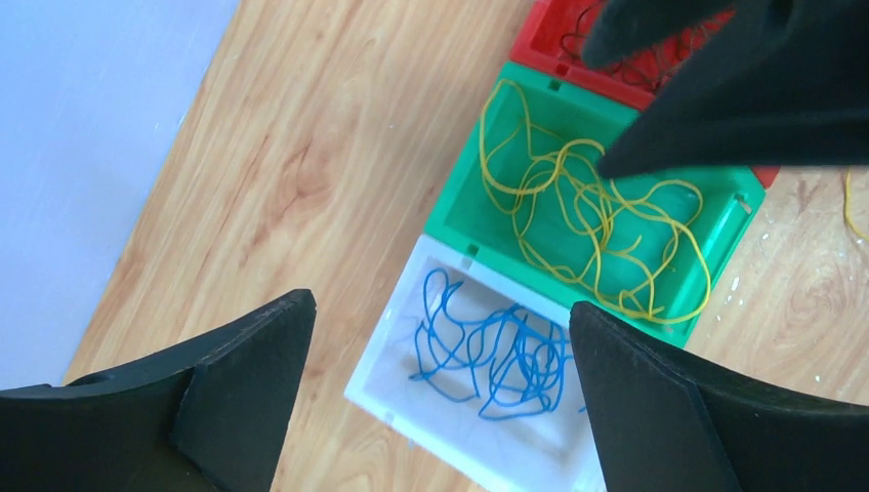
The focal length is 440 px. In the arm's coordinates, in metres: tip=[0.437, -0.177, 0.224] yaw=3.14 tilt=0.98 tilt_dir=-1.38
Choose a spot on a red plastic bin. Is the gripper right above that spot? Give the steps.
Red plastic bin: pixel (550, 33)
Where the gripper would land: (500, 298)
Offset right in the picture ~ 0.030 m
Offset up in the picture ~ 0.176 m
Picture right, in the arm's axes = (cos(yaw), sin(yaw)) = (cos(3.14), sin(3.14)) = (-1.000, 0.002)
Picture up, in the arm's axes = (-sin(yaw), cos(yaw)) = (-0.002, -1.000)
Move = offset right * picture right + offset up * picture up = 0.030 * (-1.000, 0.002) + 0.176 * (-0.002, -1.000) = (-0.030, -0.176) m
Goal = tip + move = (0.437, -0.177) + (-0.030, -0.176) = (0.407, -0.353) m
Length of the move = sqrt((-0.030)**2 + (-0.176)**2) = 0.179 m
Lined up (within 0.02 m)? 0.179 >= 0.02, so no
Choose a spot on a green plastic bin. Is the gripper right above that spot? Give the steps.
Green plastic bin: pixel (571, 112)
Where the gripper would land: (500, 298)
Offset right in the picture ~ 0.042 m
Offset up in the picture ~ 0.118 m
Picture right, in the arm's axes = (cos(yaw), sin(yaw)) = (cos(3.14), sin(3.14)) = (-1.000, 0.002)
Picture up, in the arm's axes = (-sin(yaw), cos(yaw)) = (-0.002, -1.000)
Move = offset right * picture right + offset up * picture up = 0.042 * (-1.000, 0.002) + 0.118 * (-0.002, -1.000) = (-0.042, -0.118) m
Goal = tip + move = (0.437, -0.177) + (-0.042, -0.118) = (0.395, -0.295) m
Length of the move = sqrt((-0.042)**2 + (-0.118)**2) = 0.125 m
Lined up (within 0.02 m)? 0.125 >= 0.02, so no
